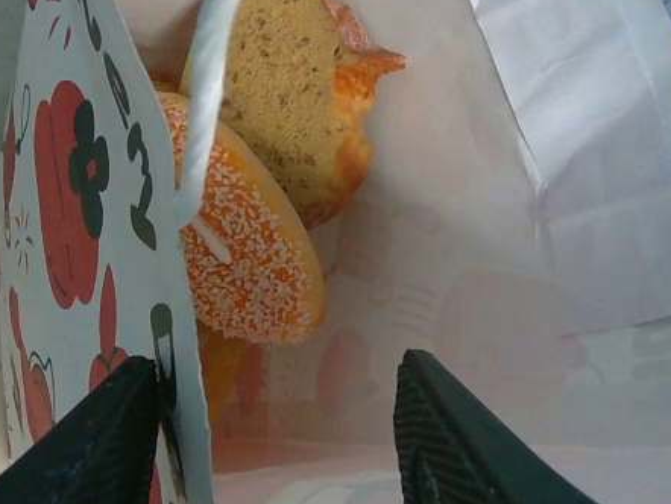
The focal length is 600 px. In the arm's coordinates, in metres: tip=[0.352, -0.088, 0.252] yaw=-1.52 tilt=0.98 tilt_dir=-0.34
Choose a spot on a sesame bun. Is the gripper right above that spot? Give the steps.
Sesame bun: at (248, 246)
Going straight down, the gripper lands at: (36, 415)
Error right in the picture ≈ 0.043 m
Error up in the picture ≈ 0.055 m
Picture right, in the arm's axes = (cos(yaw), sin(yaw)) = (cos(-1.52), sin(-1.52)) = (0.051, -0.999)
Picture up, in the arm's axes = (-sin(yaw), cos(yaw)) = (0.999, 0.051)
Move = error right · picture right + error up · picture up = 0.043 · (0.051, -0.999) + 0.055 · (0.999, 0.051) = (0.057, -0.040) m
New position = tip + move = (0.352, -0.088) + (0.057, -0.040) = (0.409, -0.128) m
Distance to move = √(0.057² + (-0.040)²) = 0.070 m
Lined up (within 0.02 m)? 0.070 ≥ 0.02, so no
